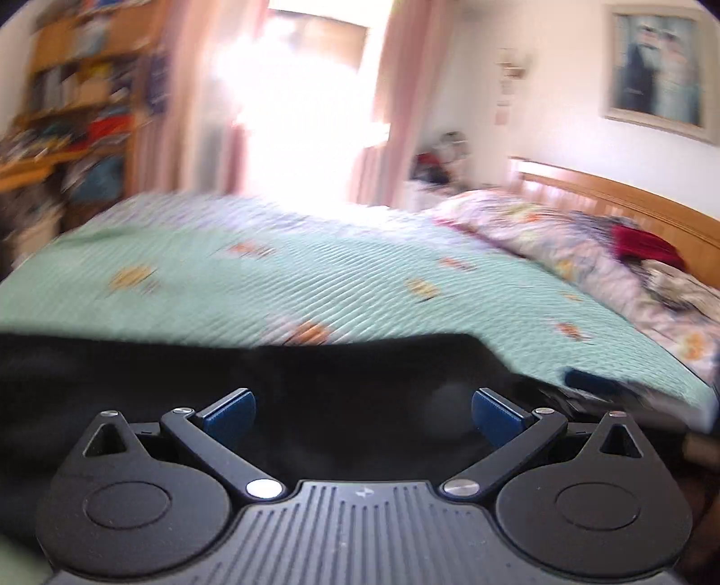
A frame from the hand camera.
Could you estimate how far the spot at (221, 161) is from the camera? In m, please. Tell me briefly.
The spot at (221, 161) sits 1.99 m from the camera.
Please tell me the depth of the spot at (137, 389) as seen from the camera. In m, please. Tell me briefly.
The camera sees the spot at (137, 389) at a depth of 0.25 m.
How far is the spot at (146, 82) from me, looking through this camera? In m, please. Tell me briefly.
Relative to the camera, the spot at (146, 82) sits at a depth of 1.34 m.
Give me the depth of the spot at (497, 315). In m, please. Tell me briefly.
The camera is separated from the spot at (497, 315) by 0.65 m.
